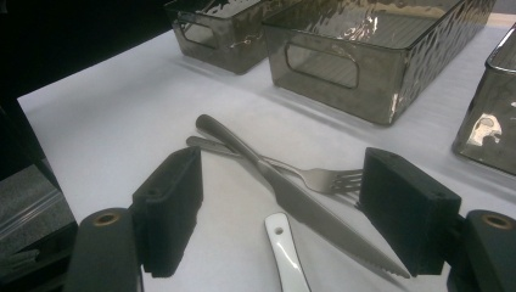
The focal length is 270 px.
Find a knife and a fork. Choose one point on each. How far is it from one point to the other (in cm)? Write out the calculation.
Knife: at (306, 209), depth ≈ 19.9 cm
Fork: at (326, 181), depth ≈ 21.3 cm
Difference in the image plane ≈ 2.7 cm
Depth difference = 21.3 - 19.9 = 1.4 cm
Straight-line distance = √(difference in the image plane² + depth difference²) = √(2.7² + 1.4²) = 3.0 cm
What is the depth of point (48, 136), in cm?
33.9
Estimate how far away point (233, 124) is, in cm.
28.9
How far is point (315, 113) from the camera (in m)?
0.277
